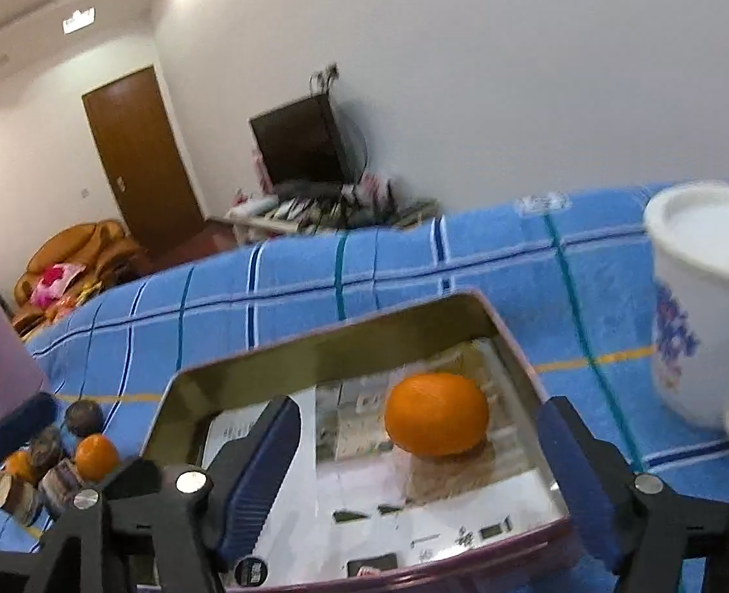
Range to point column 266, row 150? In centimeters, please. Point column 266, row 150 sits about 213.8cm away.
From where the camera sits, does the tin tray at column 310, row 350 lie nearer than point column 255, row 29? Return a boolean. True
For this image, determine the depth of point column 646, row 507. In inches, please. Close to 2.2in.
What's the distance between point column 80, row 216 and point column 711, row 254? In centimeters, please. It's about 473.4cm.
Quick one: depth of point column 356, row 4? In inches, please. 51.4in or so.
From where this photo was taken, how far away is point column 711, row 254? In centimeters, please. Maybe 10.6cm.
